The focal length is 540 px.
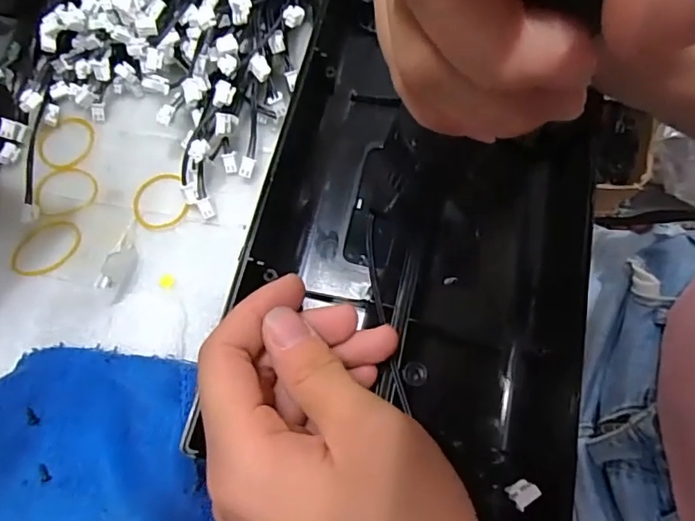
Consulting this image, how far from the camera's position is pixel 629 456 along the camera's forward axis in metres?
0.340

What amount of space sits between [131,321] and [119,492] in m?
0.072

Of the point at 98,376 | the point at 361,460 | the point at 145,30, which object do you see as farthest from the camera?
the point at 145,30

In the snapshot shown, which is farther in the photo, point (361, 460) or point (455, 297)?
point (455, 297)

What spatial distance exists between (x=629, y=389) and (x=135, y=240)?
1.066ft

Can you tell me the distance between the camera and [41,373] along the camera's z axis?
0.742ft

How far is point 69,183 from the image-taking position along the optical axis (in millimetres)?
272

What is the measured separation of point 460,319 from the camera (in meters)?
0.234

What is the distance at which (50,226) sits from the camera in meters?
0.263

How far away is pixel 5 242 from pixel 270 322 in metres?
0.162

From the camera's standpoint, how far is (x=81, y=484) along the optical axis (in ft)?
0.713

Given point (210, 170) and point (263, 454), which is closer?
point (263, 454)

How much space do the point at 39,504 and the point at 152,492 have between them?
0.047 m

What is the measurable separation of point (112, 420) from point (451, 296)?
15.4 cm

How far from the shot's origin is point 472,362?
9.01 inches

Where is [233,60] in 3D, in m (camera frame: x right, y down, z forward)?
(-0.054, -0.095, 0.255)

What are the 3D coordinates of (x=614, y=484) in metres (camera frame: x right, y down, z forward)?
(0.172, 0.144, 0.346)

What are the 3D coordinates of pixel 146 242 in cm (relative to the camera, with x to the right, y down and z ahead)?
(-9.8, -0.9, 26.2)

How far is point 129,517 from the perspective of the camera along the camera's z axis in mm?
211

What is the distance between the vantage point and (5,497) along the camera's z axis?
0.703 ft

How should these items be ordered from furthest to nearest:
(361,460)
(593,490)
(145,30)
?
(593,490)
(145,30)
(361,460)

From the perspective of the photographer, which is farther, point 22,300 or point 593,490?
point 593,490

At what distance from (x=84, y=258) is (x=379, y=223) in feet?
0.467
